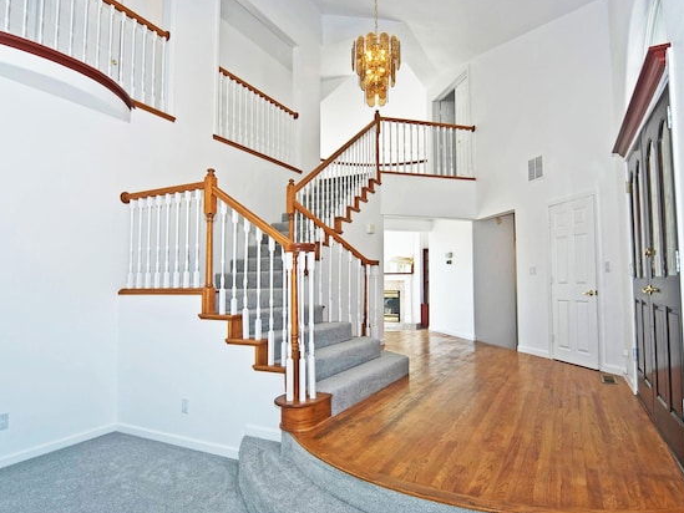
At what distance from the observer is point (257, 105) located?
5988mm

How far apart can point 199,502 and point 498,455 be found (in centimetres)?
168

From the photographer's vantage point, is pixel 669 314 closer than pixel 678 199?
No

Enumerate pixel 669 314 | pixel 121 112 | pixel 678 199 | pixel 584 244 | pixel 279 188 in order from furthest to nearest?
pixel 279 188 > pixel 584 244 > pixel 121 112 > pixel 669 314 > pixel 678 199

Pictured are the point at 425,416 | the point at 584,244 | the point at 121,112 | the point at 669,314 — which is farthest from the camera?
the point at 584,244

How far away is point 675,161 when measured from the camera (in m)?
2.06

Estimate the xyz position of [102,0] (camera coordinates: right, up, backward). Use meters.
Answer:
(-2.13, 2.28, -3.86)

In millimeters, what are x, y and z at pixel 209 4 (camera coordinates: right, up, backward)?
(-1547, 2962, -5070)

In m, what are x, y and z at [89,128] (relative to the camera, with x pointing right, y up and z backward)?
(-2.09, 1.06, -3.59)

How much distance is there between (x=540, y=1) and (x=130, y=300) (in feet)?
19.9

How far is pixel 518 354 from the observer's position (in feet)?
19.5

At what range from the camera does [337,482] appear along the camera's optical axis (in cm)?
215

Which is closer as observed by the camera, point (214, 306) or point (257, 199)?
point (214, 306)

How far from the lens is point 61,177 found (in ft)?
11.1

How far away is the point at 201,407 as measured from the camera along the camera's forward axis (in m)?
3.16

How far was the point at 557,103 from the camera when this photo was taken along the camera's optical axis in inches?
219

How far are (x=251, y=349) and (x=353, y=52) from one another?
4292 mm

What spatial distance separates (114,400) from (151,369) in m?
0.51

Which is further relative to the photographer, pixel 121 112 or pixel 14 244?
pixel 121 112

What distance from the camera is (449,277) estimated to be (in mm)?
8279

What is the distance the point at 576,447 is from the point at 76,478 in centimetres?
304

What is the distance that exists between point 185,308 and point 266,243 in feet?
7.17

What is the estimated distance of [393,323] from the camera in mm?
11313
